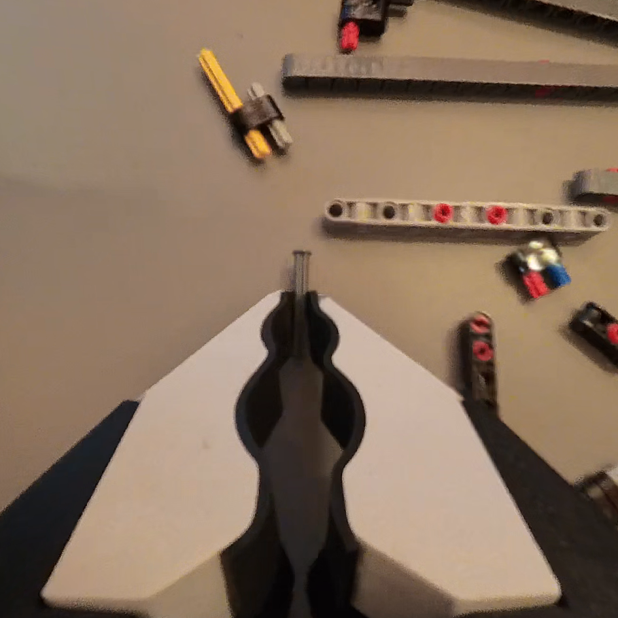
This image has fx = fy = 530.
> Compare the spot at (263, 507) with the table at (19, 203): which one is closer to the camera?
The spot at (263, 507).
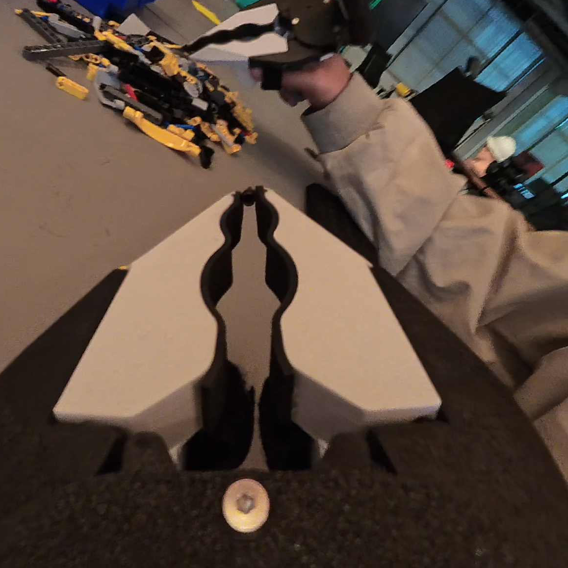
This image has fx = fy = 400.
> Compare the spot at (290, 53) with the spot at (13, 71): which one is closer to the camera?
The spot at (13, 71).
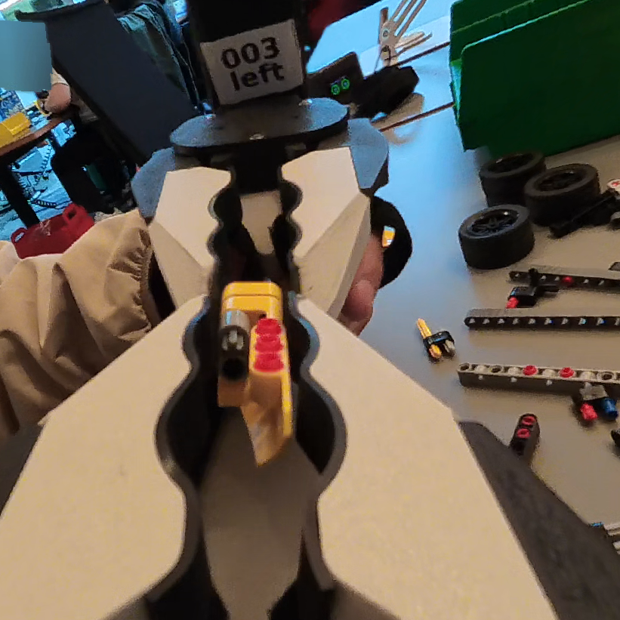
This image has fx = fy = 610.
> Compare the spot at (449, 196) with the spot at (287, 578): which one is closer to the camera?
The spot at (287, 578).
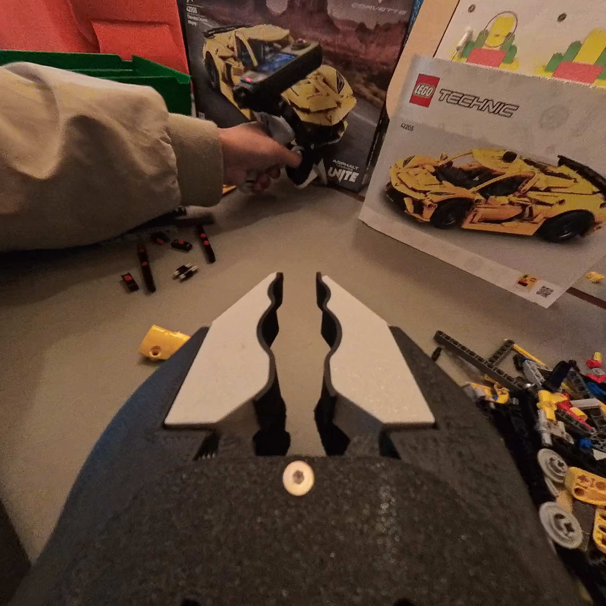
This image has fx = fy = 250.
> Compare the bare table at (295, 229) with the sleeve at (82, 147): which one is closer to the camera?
The sleeve.
